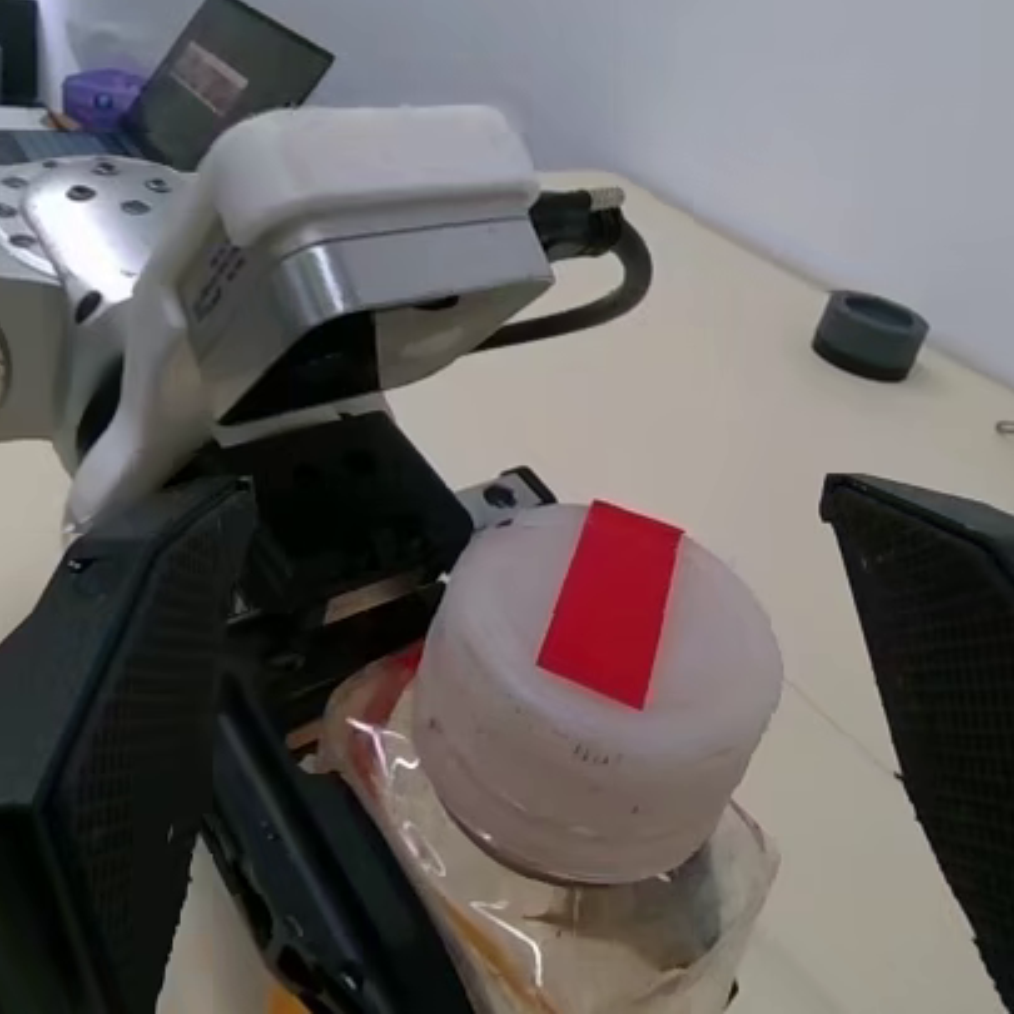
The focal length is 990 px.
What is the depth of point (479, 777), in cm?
10.7
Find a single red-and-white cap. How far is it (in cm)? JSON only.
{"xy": [597, 669], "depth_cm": 10.3}
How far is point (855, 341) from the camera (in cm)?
61.7
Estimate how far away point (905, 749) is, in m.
0.091
